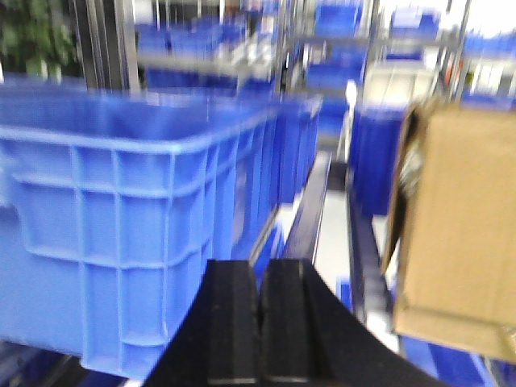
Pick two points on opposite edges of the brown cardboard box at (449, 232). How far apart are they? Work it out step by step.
True span ≈ 19.6 cm
Opposite edges: (449, 102), (449, 346)
Span in pixels = 346 - 102 = 244 px
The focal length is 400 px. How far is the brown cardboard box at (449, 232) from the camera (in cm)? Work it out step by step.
Depth = focal length * true span / span in pixels = 400 * 19.6 / 244 = 32.1 cm
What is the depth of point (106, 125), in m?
0.672
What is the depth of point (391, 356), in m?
0.075
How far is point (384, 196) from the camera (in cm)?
62.1
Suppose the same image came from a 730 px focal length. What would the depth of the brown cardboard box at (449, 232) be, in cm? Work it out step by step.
Depth = focal length * true span / span in pixels = 730 * 19.6 / 244 = 58.6 cm
